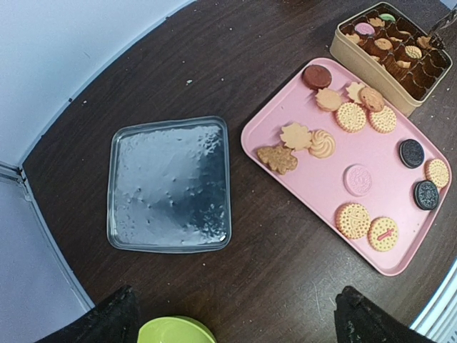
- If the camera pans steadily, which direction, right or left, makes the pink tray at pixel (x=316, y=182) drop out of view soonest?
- Left.
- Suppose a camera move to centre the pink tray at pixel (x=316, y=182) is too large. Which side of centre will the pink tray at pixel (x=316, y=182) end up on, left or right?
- Left.
